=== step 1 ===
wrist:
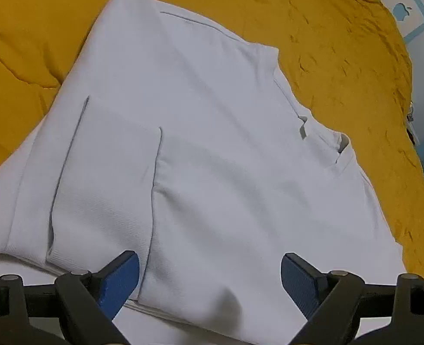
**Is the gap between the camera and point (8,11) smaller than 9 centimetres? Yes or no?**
No

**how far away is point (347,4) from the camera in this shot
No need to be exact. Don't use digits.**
One hundred seventeen centimetres

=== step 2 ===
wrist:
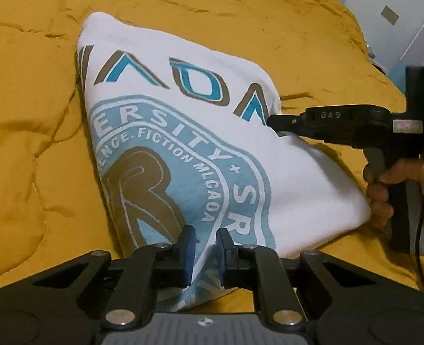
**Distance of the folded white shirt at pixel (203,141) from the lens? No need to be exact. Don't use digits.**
Eighteen centimetres

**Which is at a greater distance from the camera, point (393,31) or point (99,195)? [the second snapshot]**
Point (393,31)

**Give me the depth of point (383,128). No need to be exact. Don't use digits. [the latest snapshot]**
Twenty-three centimetres

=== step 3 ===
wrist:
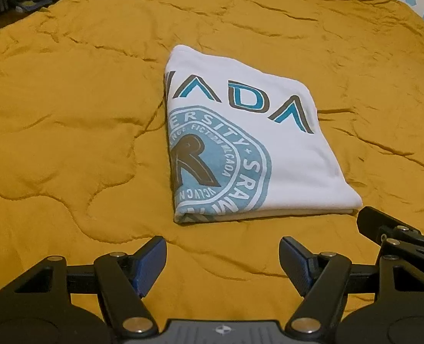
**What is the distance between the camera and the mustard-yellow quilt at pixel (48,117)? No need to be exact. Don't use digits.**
Twenty-eight centimetres

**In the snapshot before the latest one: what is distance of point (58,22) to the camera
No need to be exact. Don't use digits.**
Twenty-six centimetres

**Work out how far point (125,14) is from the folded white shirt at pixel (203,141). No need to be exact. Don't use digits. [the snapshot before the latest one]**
Thirty centimetres

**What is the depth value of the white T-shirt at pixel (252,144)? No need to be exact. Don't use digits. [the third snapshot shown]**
Thirty-one centimetres

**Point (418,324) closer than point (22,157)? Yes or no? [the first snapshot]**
Yes

